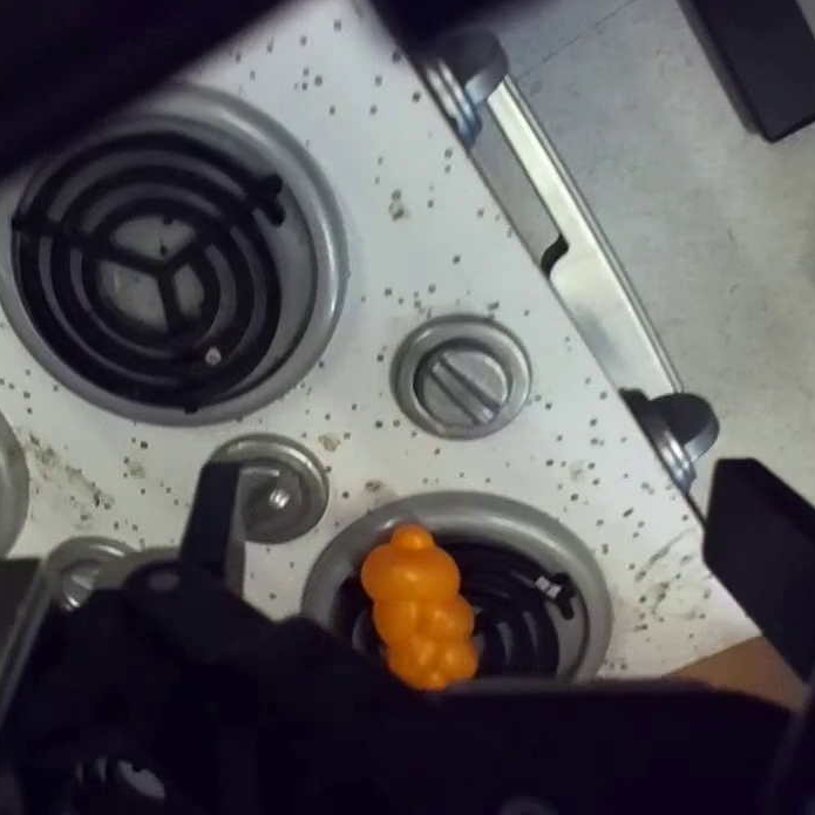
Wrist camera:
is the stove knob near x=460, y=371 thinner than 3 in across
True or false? true
